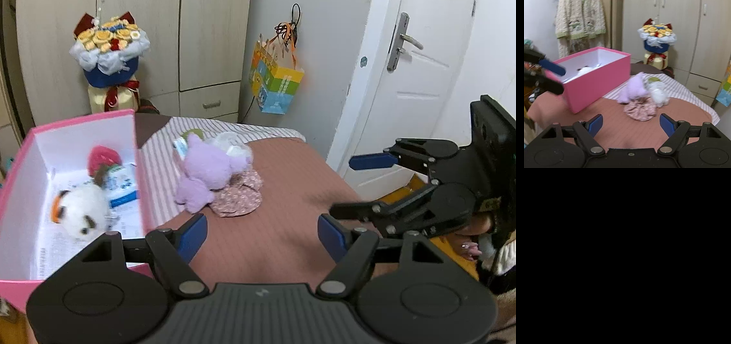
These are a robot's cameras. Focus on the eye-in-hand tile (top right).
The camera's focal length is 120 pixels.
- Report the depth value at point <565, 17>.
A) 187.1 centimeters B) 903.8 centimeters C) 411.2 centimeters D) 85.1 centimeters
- D
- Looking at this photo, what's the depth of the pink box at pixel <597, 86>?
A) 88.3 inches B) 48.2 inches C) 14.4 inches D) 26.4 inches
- C
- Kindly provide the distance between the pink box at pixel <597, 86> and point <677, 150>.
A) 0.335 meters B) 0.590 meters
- A
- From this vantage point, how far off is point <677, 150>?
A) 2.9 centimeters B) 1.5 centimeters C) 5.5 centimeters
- C
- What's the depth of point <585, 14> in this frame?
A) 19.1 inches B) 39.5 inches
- B
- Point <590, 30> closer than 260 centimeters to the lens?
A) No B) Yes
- B
